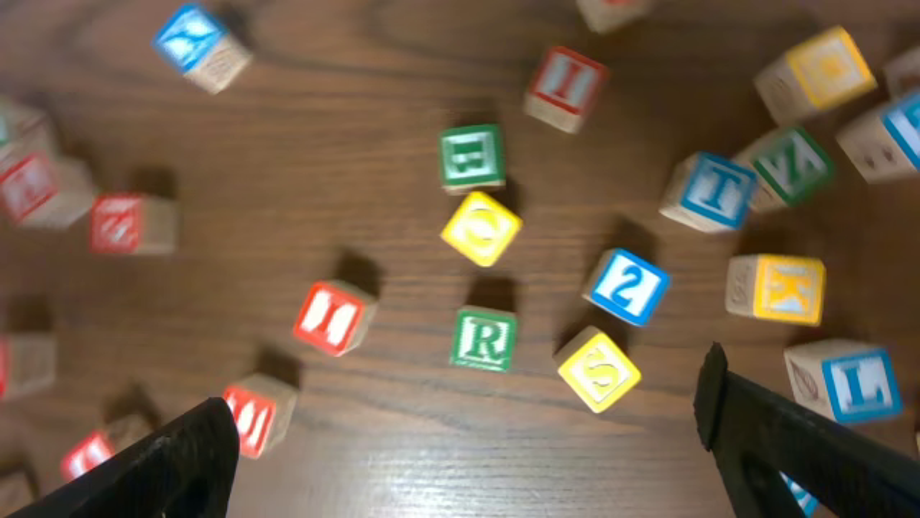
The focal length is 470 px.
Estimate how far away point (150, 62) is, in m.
0.293
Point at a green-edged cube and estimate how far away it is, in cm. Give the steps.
Pixel: (486, 325)
Opposite edges: (454, 334), (514, 343)
Size in pixels = √((514 − 454)² + (343 − 334)²) = 61 px
Real size ≈ 3.0 cm
Depth = focal length × real size / size in pixels = 470 × 3.0 / 61 = 23.1 cm
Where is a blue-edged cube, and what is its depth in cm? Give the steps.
Pixel: (627, 285)
Opposite edges: (596, 269), (658, 304)
Size in pixels = √((658 − 596)² + (304 − 269)²) = 71 px
Real size ≈ 3.4 cm
Depth = focal length × real size / size in pixels = 470 × 3.4 / 71 = 22.5 cm
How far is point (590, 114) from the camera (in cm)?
26.6
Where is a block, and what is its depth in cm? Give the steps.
Pixel: (483, 225)
Opposite edges: (457, 211), (506, 247)
Size in pixels = √((506 − 457)² + (247 − 211)²) = 61 px
Real size ≈ 3.1 cm
Depth = focal length × real size / size in pixels = 470 × 3.1 / 61 = 23.9 cm
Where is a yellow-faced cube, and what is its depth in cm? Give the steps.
Pixel: (598, 371)
Opposite edges: (572, 389), (619, 348)
Size in pixels = √((619 − 572)² + (389 − 348)²) = 62 px
Real size ≈ 3.1 cm
Depth = focal length × real size / size in pixels = 470 × 3.1 / 62 = 23.5 cm
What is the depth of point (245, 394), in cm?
25.0
